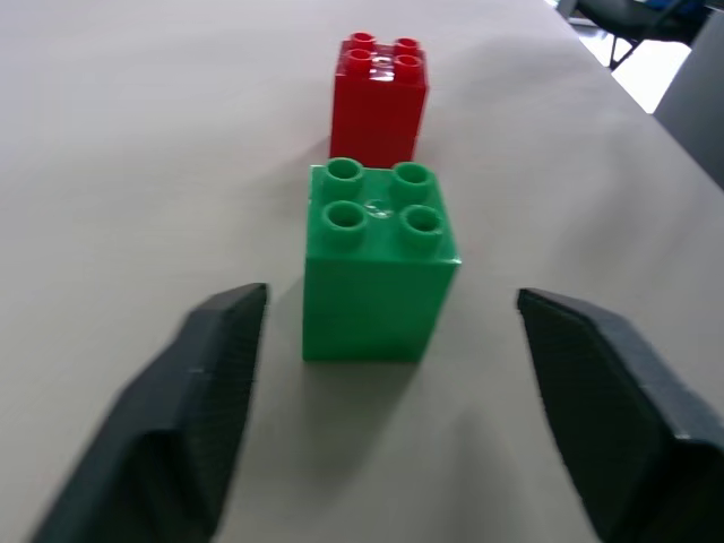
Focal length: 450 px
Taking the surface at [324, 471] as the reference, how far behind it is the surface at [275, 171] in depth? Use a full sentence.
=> The range offset of the surface at [275, 171] beyond the surface at [324, 471] is 2.9 inches.
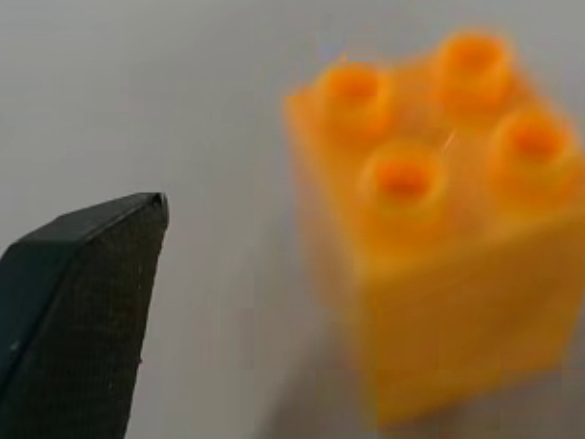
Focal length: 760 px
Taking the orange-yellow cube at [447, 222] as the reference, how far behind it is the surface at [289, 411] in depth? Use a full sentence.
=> The range offset of the surface at [289, 411] beyond the orange-yellow cube at [447, 222] is 0.9 inches.
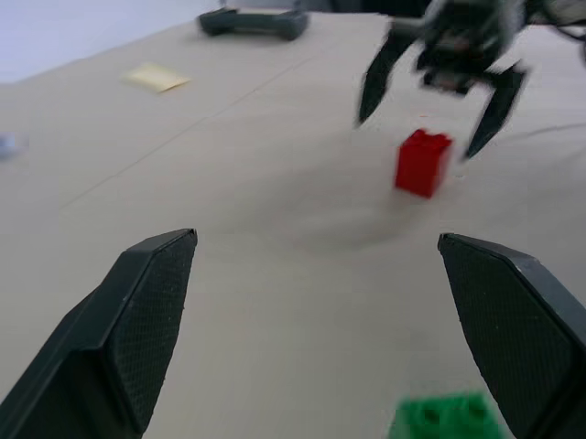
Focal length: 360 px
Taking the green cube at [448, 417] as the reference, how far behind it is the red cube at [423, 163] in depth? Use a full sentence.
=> The range offset of the red cube at [423, 163] beyond the green cube at [448, 417] is 6.1 inches.
